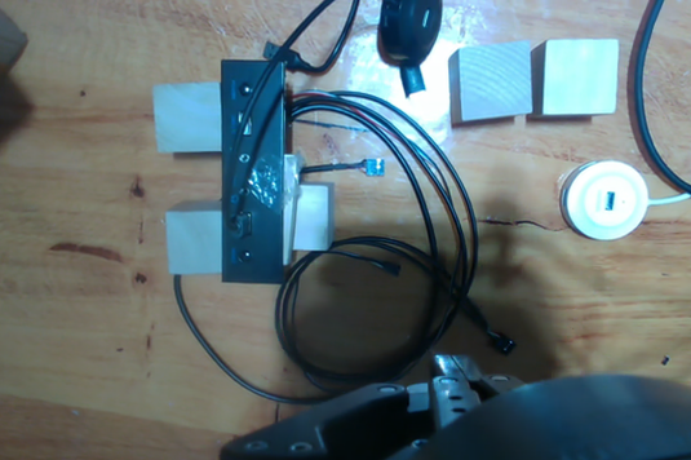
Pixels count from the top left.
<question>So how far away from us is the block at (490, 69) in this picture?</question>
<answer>40.1 cm or so.</answer>
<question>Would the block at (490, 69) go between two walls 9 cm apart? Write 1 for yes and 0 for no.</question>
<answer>1</answer>
